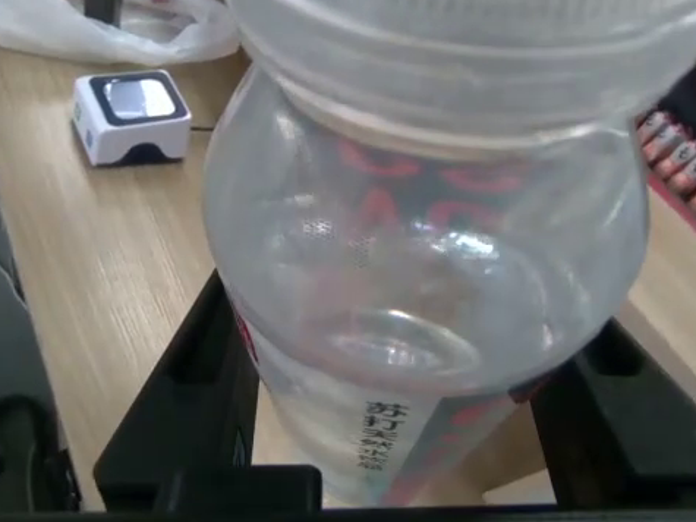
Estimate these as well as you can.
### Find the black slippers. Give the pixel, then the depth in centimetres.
No black slippers in this image.

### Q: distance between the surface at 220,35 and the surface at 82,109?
25.6 centimeters.

